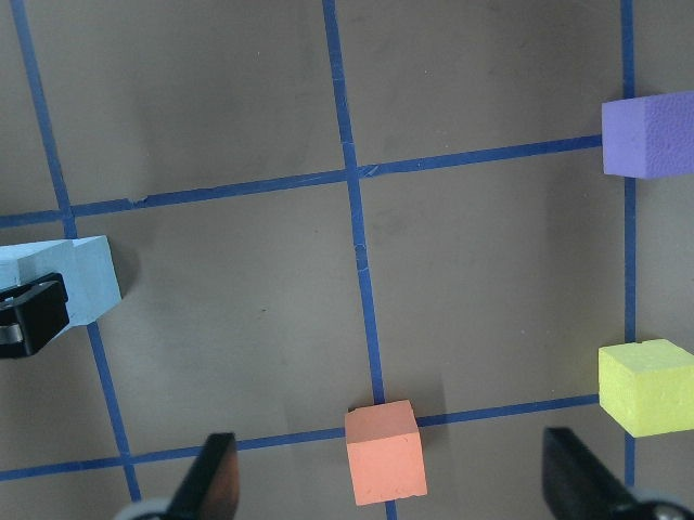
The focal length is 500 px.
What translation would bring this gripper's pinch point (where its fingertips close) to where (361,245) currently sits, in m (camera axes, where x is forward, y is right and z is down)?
(0.281, -0.001, -0.071)

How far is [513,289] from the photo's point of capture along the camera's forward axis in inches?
17.86

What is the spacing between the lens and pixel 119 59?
0.403 m

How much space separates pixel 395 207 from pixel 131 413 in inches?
12.17

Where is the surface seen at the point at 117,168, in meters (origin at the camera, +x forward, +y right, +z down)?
(0.422, -0.194, -0.077)

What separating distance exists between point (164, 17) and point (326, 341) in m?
0.301

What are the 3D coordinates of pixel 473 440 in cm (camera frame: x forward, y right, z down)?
(48.5, 11.9, 17.4)

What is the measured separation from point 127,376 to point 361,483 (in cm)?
23.2

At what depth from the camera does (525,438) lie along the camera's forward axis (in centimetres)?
48.6

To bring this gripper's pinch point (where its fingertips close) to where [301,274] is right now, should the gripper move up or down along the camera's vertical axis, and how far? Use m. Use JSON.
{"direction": "up", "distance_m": 0.045}

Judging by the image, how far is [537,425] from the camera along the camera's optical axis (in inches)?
19.04

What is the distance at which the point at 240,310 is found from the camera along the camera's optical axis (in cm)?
45.1

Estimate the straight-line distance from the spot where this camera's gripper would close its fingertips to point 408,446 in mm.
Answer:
282

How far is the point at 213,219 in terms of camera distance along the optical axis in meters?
0.433

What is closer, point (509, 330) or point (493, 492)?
point (509, 330)

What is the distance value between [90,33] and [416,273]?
332mm

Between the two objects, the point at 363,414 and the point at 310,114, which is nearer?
the point at 310,114

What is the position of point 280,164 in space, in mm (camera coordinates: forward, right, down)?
(425, -58, -81)

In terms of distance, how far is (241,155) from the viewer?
16.62 inches

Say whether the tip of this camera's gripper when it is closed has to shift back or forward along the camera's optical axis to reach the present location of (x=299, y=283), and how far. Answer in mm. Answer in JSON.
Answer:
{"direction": "forward", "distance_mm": 287}

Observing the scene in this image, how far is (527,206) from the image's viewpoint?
0.438m

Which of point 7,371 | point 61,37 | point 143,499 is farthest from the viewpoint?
point 143,499

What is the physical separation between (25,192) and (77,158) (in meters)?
0.055

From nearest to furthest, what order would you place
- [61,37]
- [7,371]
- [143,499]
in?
1. [61,37]
2. [7,371]
3. [143,499]

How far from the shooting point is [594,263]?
0.450 m

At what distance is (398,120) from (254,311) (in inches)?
8.18

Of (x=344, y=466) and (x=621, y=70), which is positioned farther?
(x=344, y=466)
